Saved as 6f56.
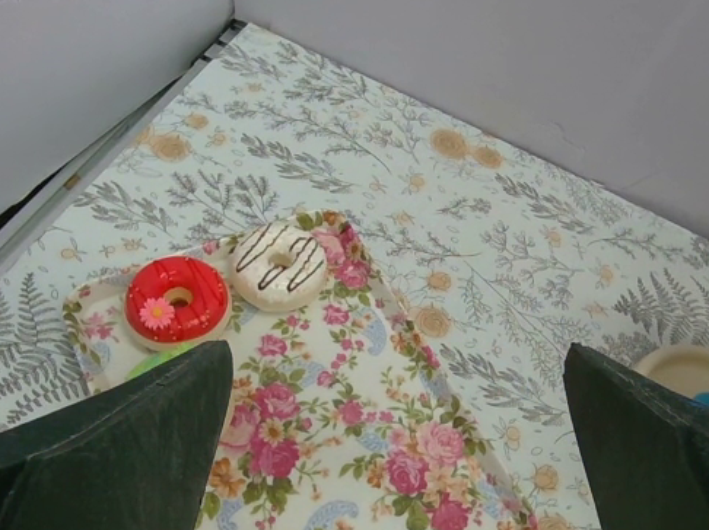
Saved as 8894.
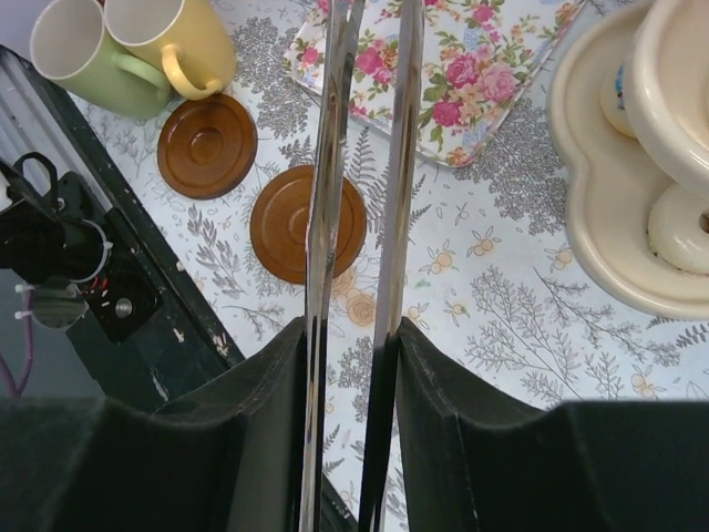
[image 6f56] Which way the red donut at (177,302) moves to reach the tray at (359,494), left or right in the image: right.
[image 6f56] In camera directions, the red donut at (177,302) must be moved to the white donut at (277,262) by 5.8 cm to the right, 2.8 cm up and 3.7 cm forward.
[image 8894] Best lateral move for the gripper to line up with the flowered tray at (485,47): right.
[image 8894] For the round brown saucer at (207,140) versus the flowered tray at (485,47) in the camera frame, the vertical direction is down.
